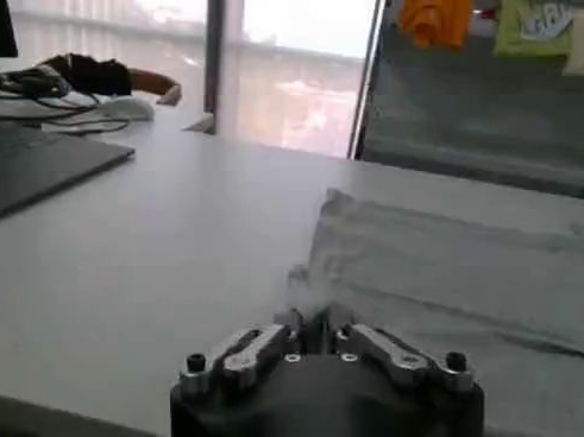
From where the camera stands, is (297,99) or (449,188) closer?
(449,188)

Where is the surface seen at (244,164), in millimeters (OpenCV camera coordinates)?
(-74, -84, 614)

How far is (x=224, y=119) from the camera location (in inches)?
75.64

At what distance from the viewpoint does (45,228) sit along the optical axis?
0.356 meters

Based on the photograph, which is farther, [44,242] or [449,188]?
[449,188]

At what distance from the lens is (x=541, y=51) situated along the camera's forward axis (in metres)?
1.061

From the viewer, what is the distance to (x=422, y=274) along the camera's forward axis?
1.183 feet

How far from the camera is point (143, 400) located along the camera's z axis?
0.680 feet

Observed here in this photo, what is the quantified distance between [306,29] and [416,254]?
1548mm

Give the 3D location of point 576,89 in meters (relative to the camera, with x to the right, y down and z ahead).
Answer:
(1.033, -0.469, 1.423)

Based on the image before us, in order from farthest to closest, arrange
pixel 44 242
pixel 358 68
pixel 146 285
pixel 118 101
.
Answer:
pixel 358 68
pixel 118 101
pixel 44 242
pixel 146 285

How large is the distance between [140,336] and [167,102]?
1.358 meters

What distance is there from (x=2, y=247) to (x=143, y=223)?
11.6cm

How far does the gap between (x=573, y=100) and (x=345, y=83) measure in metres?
0.865

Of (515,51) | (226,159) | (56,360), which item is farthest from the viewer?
(515,51)

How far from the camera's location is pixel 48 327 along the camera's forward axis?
0.246 m

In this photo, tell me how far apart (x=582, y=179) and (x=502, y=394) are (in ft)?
4.022

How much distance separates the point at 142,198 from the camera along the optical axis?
0.442 meters

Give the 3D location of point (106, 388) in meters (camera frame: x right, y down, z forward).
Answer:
(-0.101, 0.093, 0.210)

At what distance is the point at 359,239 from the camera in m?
0.413

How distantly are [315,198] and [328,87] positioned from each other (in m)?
1.363

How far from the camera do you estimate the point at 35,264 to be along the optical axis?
30.4 cm
